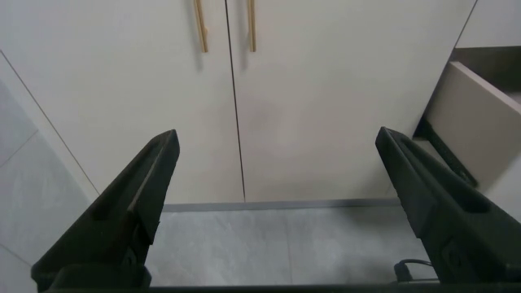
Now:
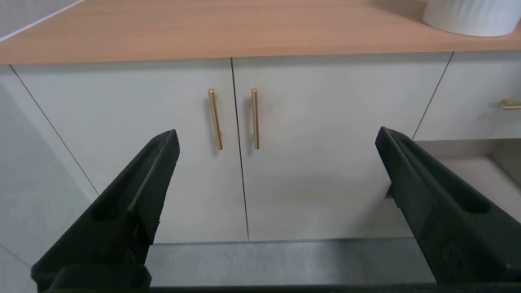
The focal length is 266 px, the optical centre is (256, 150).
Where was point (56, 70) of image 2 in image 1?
out of view
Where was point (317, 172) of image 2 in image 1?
[329, 98]
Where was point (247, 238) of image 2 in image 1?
[243, 199]
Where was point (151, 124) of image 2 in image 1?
[114, 14]
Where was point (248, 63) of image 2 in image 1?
out of view
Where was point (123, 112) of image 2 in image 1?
out of view
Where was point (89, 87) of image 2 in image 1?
out of view
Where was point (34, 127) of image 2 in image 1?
out of view
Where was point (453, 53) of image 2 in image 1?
out of view
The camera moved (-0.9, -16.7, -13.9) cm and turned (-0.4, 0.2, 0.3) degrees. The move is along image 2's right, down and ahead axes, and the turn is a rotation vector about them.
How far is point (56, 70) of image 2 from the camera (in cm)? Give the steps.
Same point in image 1: out of view, so can't triangulate
Depth ≈ 48.1 cm
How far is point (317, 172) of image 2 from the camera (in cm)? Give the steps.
Same point in image 1: (329, 98)
Lens distortion: small
Without the rotation = (329, 98) rotated by (0.4, -0.2, -0.3) degrees = (328, 96)
Parallax in y = 96 - 172 = -76 px
Pixels from centre = 96 - 150 = -54 px
Depth = (focal length · move down - pixels from centre · move ahead) / parallax = (266 · (-16.7) - (-54) · (-13.9)) / (-76) = (-4442.2 - 750.6) / (-76) = -5192.8 / (-76) = 68.3 cm
